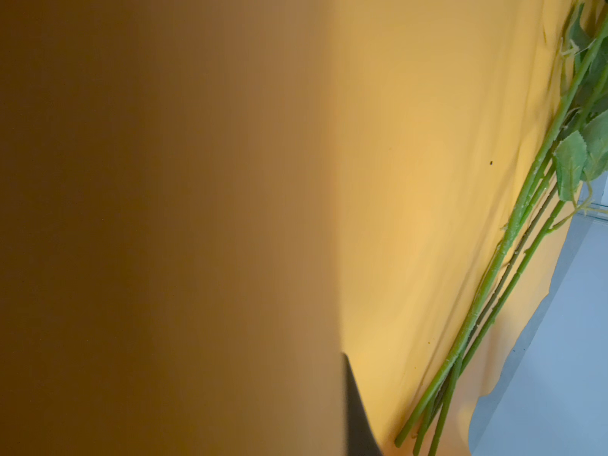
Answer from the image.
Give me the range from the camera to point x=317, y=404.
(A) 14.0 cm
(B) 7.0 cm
B

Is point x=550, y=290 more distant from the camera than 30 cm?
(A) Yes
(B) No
A

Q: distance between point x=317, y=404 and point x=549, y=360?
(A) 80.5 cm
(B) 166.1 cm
A

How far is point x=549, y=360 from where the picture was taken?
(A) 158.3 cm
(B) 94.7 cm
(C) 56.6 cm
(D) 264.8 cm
C

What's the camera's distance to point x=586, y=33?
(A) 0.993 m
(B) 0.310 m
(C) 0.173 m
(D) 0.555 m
C

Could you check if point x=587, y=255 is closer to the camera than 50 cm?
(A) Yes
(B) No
B

